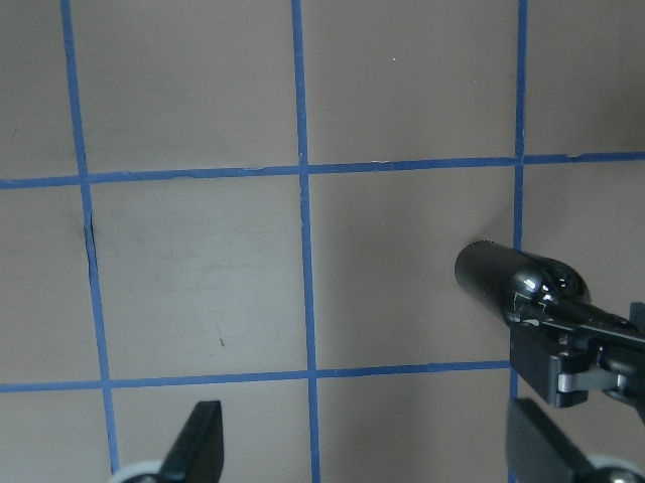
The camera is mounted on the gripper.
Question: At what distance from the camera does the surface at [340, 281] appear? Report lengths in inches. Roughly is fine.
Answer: Approx. 21 in.

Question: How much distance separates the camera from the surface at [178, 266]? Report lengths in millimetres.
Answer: Approx. 526 mm.

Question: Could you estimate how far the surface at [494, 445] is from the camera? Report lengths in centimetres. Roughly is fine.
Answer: Approx. 57 cm.

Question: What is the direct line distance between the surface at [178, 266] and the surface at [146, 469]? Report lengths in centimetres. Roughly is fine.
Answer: Approx. 25 cm.

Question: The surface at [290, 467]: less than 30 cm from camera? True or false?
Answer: False.

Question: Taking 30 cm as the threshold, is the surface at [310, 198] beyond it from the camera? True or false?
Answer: True.

